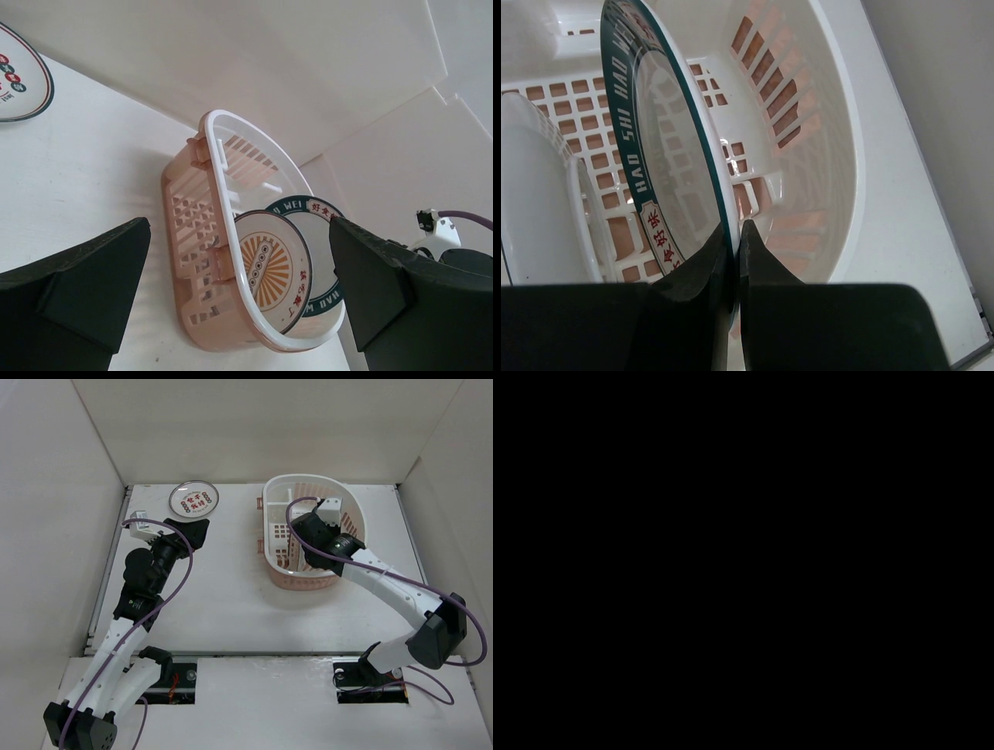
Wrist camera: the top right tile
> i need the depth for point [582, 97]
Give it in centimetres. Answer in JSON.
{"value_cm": 32.6}
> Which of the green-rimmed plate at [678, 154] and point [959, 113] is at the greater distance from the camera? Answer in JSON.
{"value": "point [959, 113]"}
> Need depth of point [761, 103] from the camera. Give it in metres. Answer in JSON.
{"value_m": 0.352}
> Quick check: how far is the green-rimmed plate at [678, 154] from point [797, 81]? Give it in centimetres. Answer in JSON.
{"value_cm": 14.8}
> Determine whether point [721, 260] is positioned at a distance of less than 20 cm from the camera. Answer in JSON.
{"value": true}
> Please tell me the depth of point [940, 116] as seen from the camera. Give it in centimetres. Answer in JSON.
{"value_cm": 46.3}
